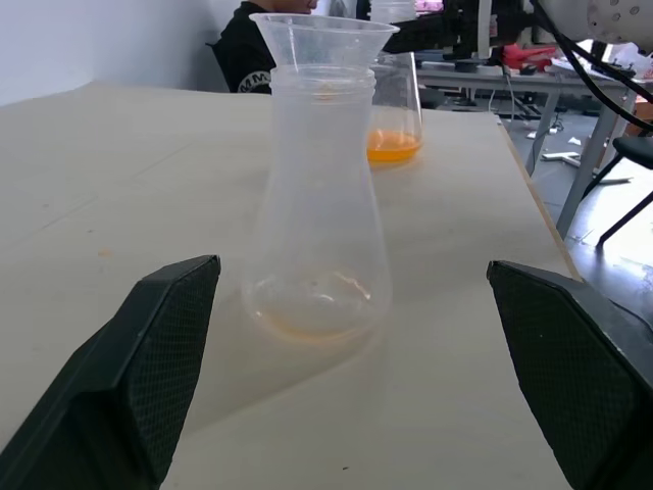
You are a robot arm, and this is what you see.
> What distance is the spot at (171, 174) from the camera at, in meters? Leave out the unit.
0.409
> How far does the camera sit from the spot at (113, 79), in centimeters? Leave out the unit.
83.3
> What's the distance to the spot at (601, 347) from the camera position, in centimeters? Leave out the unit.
6.2
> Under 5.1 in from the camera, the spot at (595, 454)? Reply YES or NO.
YES
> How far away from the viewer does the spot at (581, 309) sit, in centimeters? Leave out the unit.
6.8
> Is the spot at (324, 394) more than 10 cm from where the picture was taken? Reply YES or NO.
YES
